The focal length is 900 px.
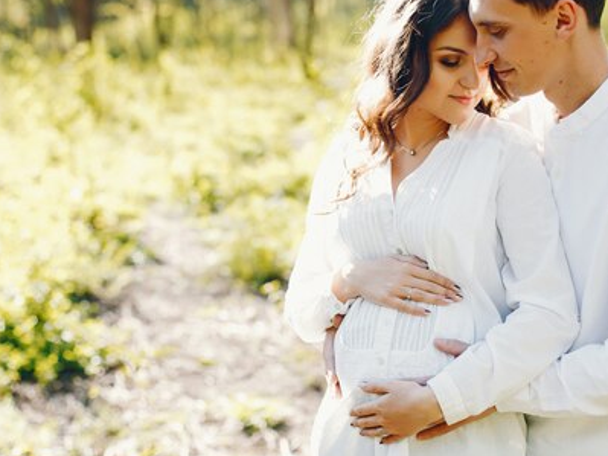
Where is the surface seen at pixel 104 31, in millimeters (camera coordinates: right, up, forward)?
(-7662, 7556, 34971)

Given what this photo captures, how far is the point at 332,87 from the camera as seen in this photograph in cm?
1804

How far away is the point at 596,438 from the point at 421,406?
1.32 ft

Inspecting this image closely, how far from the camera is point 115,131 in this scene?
12144 mm

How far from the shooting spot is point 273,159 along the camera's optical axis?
10.8 meters

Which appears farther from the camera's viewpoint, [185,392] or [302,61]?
[302,61]

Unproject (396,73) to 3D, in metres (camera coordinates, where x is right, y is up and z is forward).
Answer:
(0.23, 0.38, 2.24)

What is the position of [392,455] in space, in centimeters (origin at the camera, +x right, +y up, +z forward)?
(21, -53, 211)

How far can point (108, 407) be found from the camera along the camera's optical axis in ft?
16.8

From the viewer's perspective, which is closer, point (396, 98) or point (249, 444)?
point (396, 98)

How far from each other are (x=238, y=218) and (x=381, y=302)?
6.25 metres

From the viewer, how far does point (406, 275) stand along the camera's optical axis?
7.18ft

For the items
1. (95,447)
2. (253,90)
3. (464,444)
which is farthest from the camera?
(253,90)

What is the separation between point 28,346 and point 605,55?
14.3ft

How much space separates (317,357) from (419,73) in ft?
12.2

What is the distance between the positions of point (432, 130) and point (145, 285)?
5.01 meters

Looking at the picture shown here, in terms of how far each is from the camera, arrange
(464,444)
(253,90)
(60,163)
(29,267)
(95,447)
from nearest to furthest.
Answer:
1. (464,444)
2. (95,447)
3. (29,267)
4. (60,163)
5. (253,90)

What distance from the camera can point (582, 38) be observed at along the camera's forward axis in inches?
83.1

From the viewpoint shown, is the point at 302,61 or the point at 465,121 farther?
the point at 302,61

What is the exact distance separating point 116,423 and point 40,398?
57cm

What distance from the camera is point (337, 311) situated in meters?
2.42

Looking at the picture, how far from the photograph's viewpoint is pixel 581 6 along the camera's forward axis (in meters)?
2.08

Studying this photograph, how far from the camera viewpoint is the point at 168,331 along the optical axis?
20.6 ft
